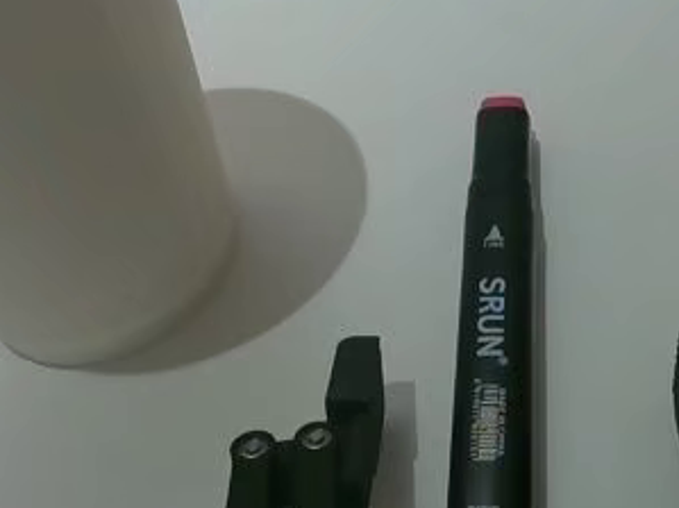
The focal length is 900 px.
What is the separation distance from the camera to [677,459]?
0.165 metres

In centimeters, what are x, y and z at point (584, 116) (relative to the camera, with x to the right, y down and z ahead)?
(6.3, -3.5, 22.3)

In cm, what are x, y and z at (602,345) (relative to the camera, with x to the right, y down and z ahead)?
(5.5, 1.9, 18.2)

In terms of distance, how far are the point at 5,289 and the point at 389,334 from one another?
7.6 cm

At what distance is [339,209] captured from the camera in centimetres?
22.2

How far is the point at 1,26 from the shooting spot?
13.6 centimetres

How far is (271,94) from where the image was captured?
25.6cm

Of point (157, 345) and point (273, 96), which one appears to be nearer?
point (157, 345)

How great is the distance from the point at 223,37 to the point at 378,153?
77mm

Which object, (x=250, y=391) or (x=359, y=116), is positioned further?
(x=359, y=116)

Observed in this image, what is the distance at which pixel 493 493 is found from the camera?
0.159 m

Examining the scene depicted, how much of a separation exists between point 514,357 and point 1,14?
104mm

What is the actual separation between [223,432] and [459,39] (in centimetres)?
13.0

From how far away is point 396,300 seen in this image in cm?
20.1

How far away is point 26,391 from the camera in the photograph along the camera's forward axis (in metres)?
0.208

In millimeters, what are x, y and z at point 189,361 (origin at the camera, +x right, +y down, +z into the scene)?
(-32, 23, 203)

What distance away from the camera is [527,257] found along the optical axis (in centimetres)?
18.6

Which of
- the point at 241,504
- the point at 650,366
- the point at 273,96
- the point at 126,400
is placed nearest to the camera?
the point at 241,504

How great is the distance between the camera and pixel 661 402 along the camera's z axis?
0.566 ft

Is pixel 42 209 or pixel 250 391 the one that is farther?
pixel 250 391

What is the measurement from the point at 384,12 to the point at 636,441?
15.5 cm

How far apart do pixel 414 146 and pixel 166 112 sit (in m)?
0.078

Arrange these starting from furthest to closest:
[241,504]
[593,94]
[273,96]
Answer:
1. [273,96]
2. [593,94]
3. [241,504]
